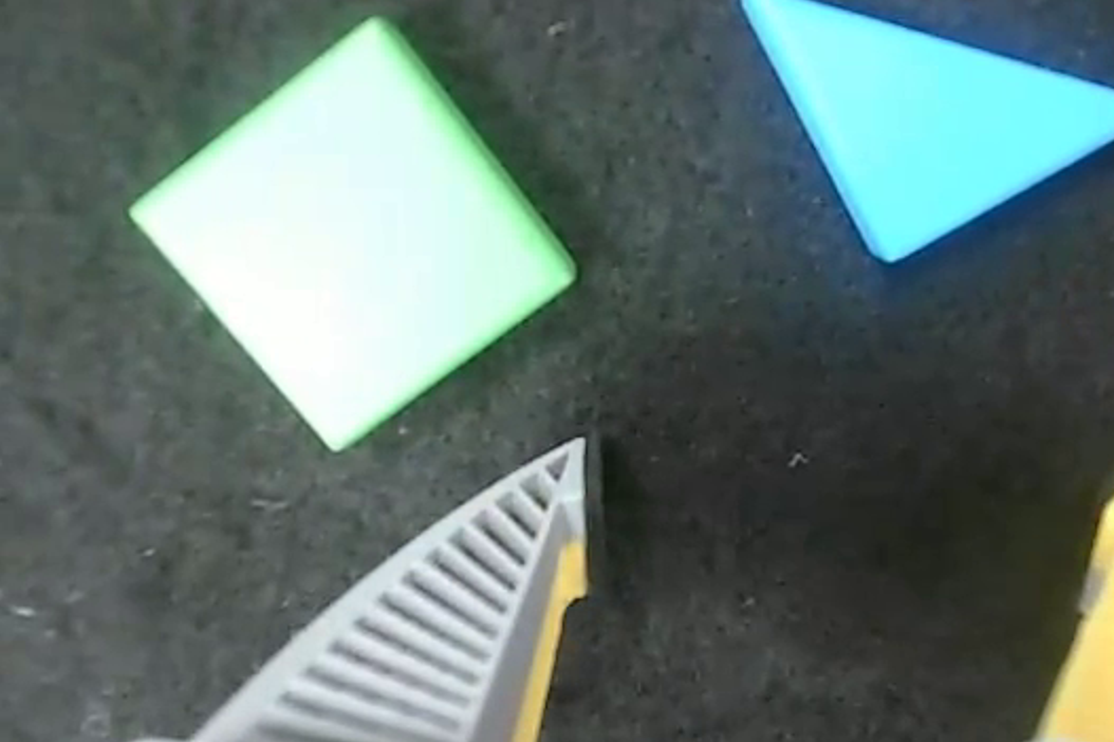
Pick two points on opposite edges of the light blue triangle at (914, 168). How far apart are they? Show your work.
Real size ≈ 2.5 cm
Opposite edges: (887, 263), (952, 42)
Size in pixels = √((952 - 887)² + (263 - 42)²) = 230 px
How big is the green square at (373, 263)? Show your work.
Real size ≈ 3.5 cm
Opposite edges: (253, 110), (455, 368)
Size in pixels = √((455 - 253)² + (368 - 110)²) = 328 px
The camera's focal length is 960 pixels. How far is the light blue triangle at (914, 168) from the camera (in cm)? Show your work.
Distance = focal length × real size / size in pixels = 960 × 2.5 / 230 = 10.4 cm
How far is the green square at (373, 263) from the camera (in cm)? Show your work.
Distance = focal length × real size / size in pixels = 960 × 3.5 / 328 = 10.2 cm
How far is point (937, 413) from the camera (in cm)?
12.2
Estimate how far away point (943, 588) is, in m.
0.128
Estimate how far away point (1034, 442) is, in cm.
12.4
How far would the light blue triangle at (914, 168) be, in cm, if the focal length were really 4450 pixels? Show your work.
Distance = focal length × real size / size in pixels = 4450 × 2.5 / 230 = 48.4 cm
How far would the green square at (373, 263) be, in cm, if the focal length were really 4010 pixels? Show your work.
Distance = focal length × real size / size in pixels = 4010 × 3.5 / 328 = 42.8 cm
